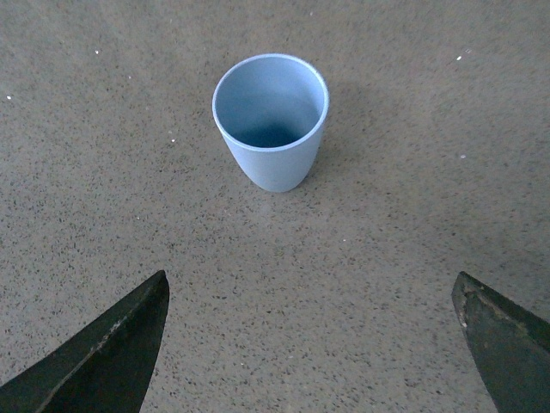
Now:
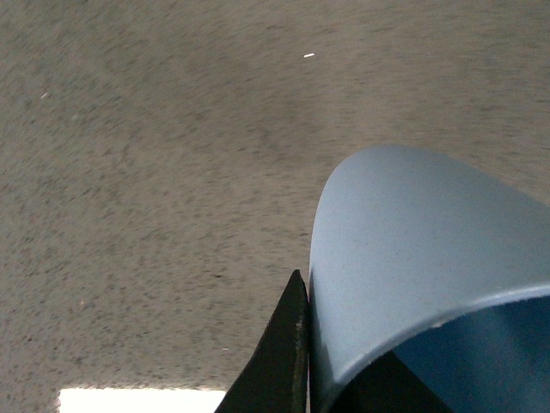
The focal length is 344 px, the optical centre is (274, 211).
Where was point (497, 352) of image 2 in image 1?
out of view
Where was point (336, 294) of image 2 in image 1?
moved
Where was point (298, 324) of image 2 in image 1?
on the gripper
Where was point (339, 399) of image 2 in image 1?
on the gripper
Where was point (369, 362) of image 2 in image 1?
on the gripper
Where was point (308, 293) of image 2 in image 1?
on the gripper
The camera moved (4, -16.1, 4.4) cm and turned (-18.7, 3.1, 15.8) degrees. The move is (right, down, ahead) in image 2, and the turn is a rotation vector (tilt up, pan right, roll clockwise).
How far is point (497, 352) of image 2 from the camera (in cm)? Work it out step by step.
Same point in image 1: out of view, so can't triangulate
Estimated depth ≈ 11.1 cm
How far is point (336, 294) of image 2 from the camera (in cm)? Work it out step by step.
Same point in image 1: it moved, so can't triangulate
Estimated depth ≈ 7.5 cm
